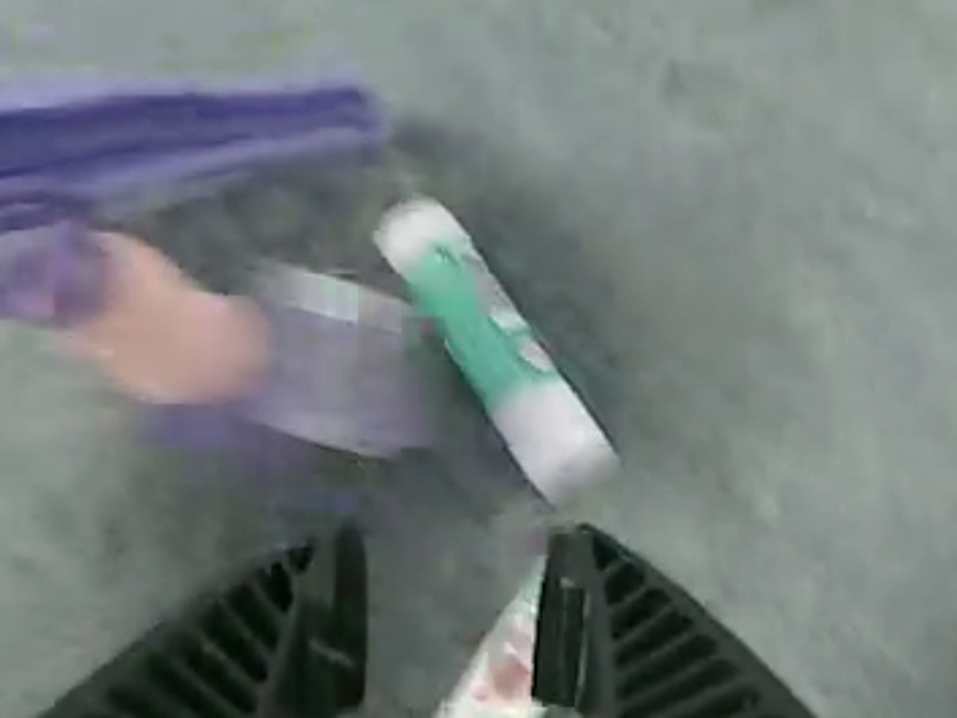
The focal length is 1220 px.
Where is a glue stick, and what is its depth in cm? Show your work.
Position in the image: (497, 348)
Endpoints: (458, 368), (528, 322)
Apparent size = √((528 − 458)² + (368 − 322)²) = 84 px
Actual size ≈ 2.1 cm
Depth = focal length × actual size / apparent size = 1220 × 2.1 / 84 = 30.5 cm
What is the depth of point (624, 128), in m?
0.35
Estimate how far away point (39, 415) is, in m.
0.33
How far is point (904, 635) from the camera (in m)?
0.27
